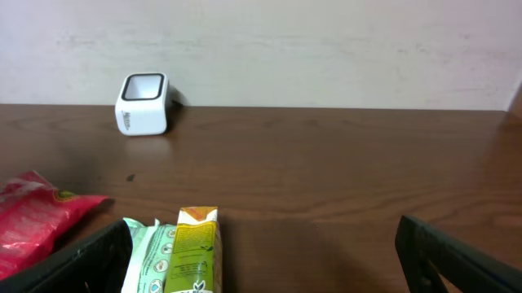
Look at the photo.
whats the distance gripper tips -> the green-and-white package around 6.9 in
